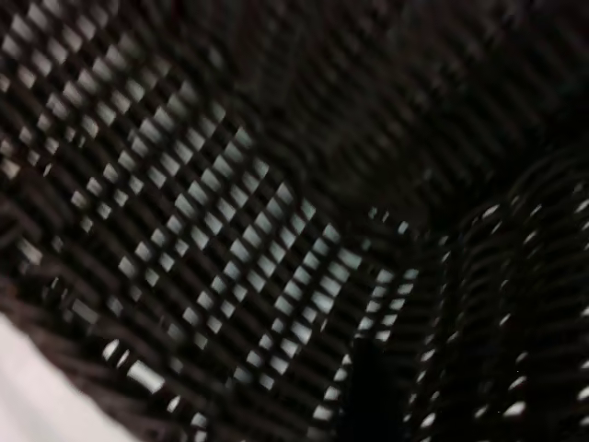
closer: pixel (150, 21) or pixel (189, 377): Pixel (189, 377)
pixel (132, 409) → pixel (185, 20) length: 12.9 centimeters
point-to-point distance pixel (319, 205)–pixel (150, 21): 8.8 centimeters
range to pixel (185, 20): 19.7 centimeters
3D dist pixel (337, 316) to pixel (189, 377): 5.3 centimeters
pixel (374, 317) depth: 17.8 centimeters
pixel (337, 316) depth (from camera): 19.0 centimeters
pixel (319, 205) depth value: 20.6 centimeters
